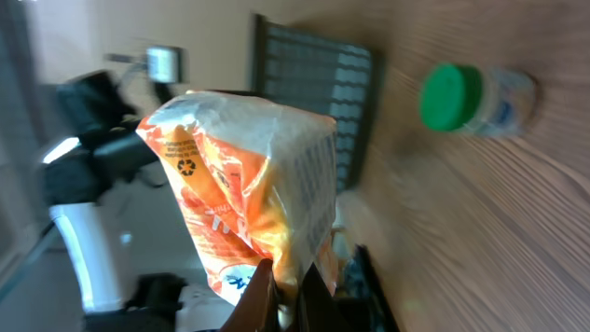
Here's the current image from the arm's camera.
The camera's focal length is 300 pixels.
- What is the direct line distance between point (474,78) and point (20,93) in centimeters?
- 309.1 cm
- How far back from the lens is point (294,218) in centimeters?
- 7.9 cm
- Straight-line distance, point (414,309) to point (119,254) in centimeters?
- 44.6 cm
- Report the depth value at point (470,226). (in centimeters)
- 36.0 cm
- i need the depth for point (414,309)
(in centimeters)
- 46.2 cm
